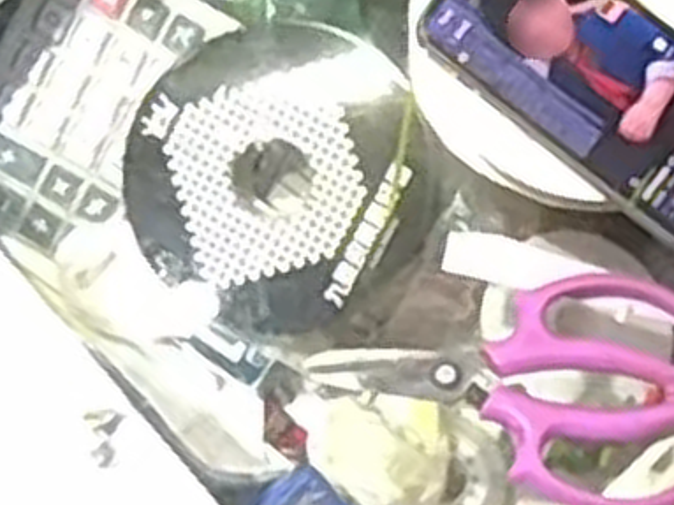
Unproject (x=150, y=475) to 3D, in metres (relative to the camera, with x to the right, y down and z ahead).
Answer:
(-0.072, 0.087, 0.520)

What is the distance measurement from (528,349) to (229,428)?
0.192 meters

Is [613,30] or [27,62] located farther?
[27,62]

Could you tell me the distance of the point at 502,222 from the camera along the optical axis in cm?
61.5

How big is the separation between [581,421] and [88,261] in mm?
272

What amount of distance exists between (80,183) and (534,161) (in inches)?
9.62

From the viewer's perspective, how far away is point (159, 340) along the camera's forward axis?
0.665m

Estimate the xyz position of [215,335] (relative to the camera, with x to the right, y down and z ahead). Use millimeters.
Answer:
(-61, 42, 674)

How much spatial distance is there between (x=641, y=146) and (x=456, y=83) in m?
0.079

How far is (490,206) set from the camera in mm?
615

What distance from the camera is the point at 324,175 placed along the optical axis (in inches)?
24.18

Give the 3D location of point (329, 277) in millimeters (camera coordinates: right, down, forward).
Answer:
(-3, 11, 620)

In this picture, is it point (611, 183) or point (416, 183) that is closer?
point (611, 183)

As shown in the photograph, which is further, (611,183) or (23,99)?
(23,99)

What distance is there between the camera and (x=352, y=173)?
608mm

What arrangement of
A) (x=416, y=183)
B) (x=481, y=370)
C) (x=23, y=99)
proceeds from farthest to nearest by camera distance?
(x=23, y=99), (x=416, y=183), (x=481, y=370)

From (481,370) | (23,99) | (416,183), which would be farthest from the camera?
(23,99)

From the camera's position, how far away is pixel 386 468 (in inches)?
25.13

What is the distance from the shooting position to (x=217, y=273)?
63.1 centimetres

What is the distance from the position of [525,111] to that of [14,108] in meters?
0.271

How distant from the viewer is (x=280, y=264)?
619mm

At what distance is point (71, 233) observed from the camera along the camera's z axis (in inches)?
26.51

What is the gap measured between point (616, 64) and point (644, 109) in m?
0.023
